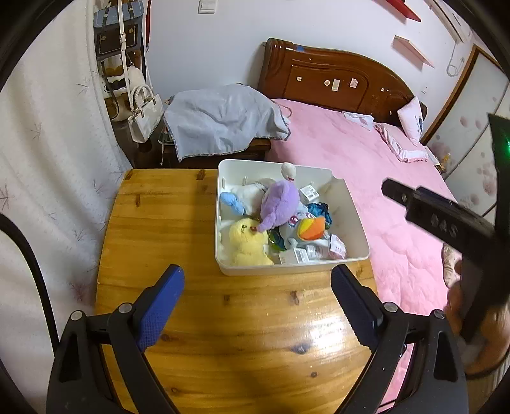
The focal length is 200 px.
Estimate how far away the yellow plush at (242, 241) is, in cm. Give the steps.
True size: about 6.6 cm
Edges: (230, 243), (267, 240)
Size in pixels = sqrt((267 - 230)^2 + (243 - 240)^2) = 37 px
Depth = focal length * true size / size in pixels = 200 * 6.6 / 37 = 35.7 cm
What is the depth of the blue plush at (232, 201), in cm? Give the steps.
True size: about 5.7 cm
Edges: (221, 192), (244, 212)
Size in pixels = sqrt((244 - 221)^2 + (212 - 192)^2) = 30 px
Depth = focal length * true size / size in pixels = 200 * 5.7 / 30 = 38.0 cm
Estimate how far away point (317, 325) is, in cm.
30.7
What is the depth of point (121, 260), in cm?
32.1
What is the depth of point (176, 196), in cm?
41.9
